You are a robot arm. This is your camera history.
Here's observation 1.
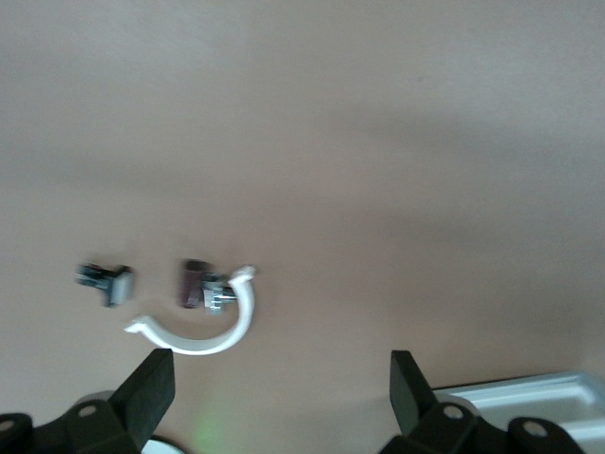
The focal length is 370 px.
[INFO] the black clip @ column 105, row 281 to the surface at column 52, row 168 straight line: 15.3 centimetres.
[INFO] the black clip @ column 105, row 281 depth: 47.6 centimetres.
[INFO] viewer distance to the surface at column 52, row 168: 44.2 centimetres.
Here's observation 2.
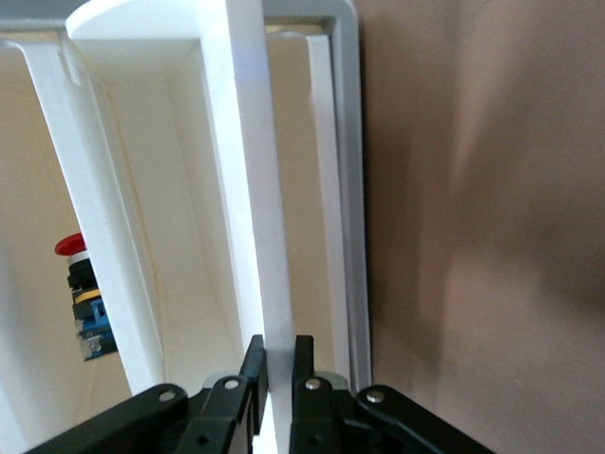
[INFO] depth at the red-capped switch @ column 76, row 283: 22.1 centimetres.
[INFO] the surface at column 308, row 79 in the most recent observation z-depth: 21.2 centimetres.
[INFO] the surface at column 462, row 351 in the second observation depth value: 17.7 centimetres.
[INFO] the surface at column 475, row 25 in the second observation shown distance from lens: 13.7 centimetres.
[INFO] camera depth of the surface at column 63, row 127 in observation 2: 16.6 centimetres.
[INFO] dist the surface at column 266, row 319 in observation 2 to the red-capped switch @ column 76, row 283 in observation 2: 14.9 centimetres.
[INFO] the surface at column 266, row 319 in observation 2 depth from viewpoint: 13.6 centimetres.
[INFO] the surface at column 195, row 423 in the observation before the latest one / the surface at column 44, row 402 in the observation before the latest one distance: 24.3 centimetres.
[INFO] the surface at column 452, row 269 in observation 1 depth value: 49.5 centimetres.
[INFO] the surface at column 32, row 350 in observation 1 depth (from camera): 54.8 centimetres.
